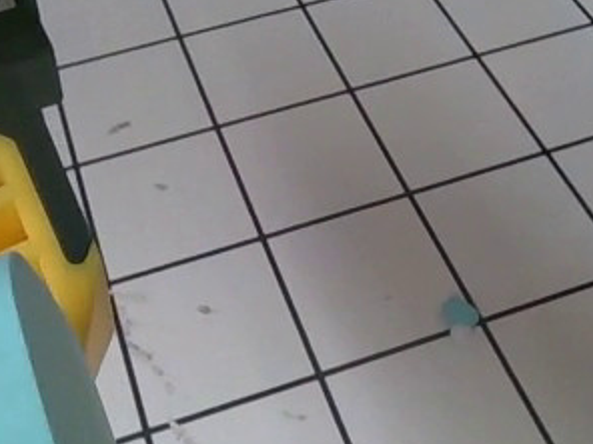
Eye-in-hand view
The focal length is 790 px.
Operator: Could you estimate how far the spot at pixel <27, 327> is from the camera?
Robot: Close to 9.9 cm.
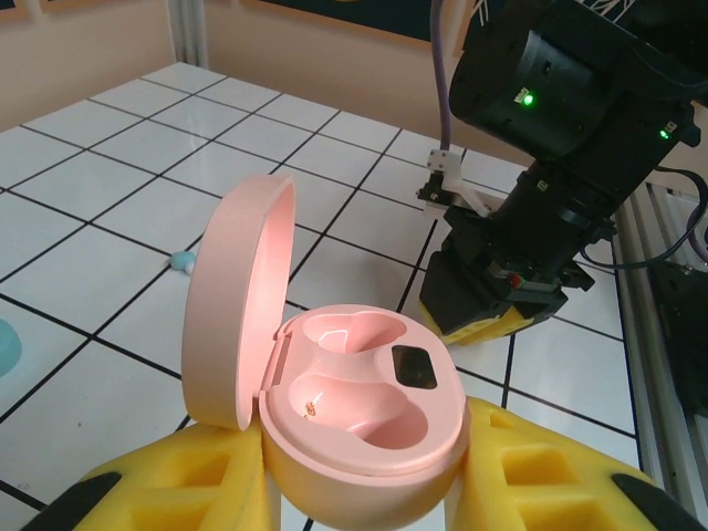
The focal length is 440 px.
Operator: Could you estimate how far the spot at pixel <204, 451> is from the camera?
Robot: Close to 6.9 cm.
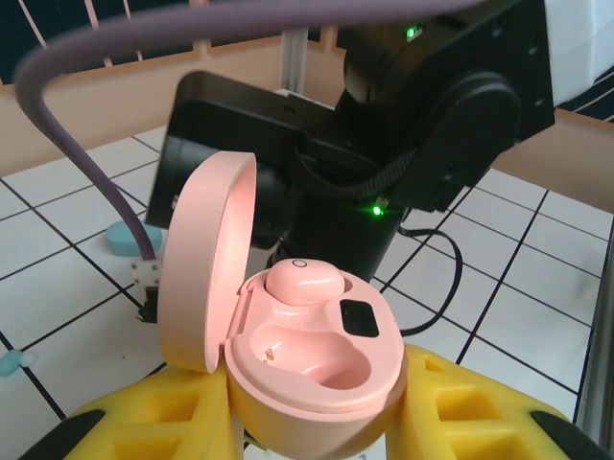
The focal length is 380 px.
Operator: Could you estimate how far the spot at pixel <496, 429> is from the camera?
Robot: Close to 5.7 cm.
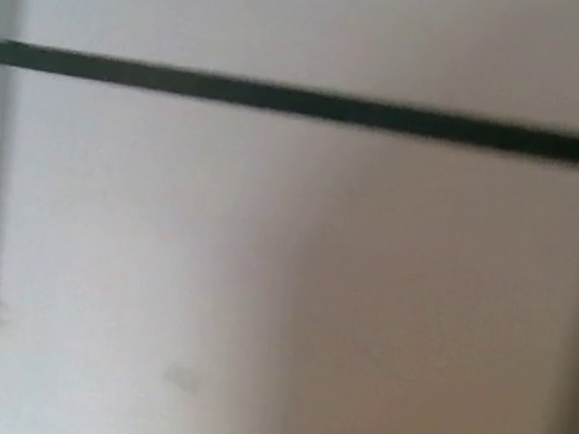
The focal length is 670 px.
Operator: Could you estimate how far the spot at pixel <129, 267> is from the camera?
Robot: Close to 10.5 cm.
